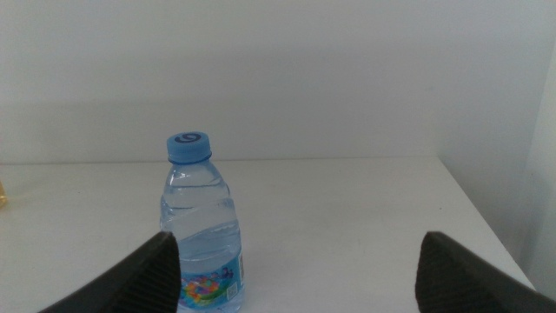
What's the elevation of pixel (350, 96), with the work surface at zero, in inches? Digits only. 4.1
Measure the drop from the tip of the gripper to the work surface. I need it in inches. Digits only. 7.3
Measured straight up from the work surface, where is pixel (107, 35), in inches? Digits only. 8.2
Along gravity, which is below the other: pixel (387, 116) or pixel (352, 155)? pixel (352, 155)
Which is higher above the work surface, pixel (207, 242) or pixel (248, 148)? pixel (207, 242)
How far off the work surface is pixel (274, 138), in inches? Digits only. 1.5
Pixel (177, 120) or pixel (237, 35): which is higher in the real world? pixel (237, 35)
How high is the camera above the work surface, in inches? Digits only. 10.3
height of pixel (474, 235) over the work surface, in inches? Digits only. 0.0
